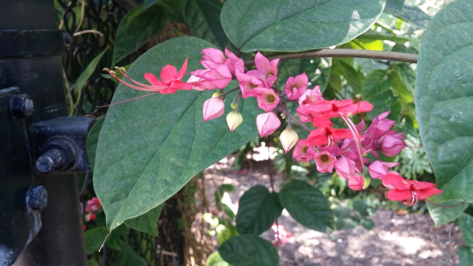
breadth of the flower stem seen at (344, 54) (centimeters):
0.4
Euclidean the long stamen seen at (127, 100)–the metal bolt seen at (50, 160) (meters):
0.050
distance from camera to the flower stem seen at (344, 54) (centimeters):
31.9
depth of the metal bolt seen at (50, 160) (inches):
11.3
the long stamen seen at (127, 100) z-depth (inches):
11.8
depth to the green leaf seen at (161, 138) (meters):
0.304
